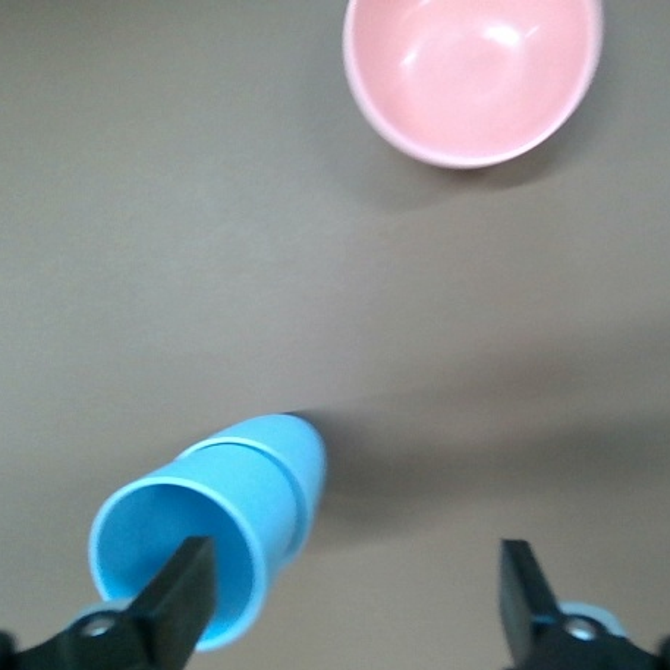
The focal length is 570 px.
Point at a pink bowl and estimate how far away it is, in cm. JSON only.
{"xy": [472, 72], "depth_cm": 34.6}
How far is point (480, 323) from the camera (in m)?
0.376
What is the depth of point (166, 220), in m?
0.379
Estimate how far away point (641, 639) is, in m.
0.399
